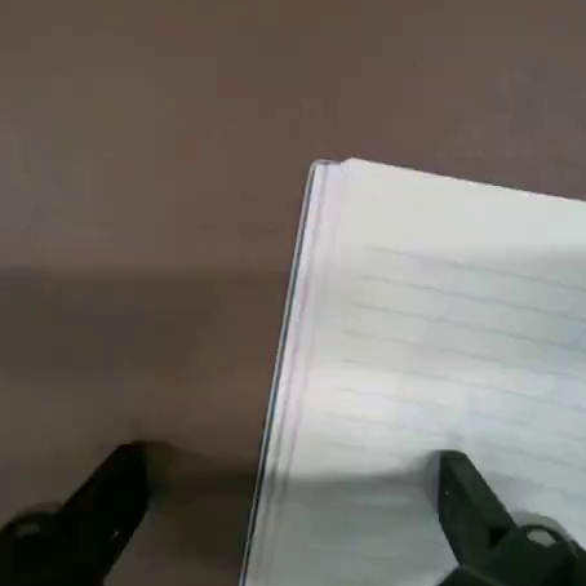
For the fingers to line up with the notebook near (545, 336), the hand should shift 7cm right.
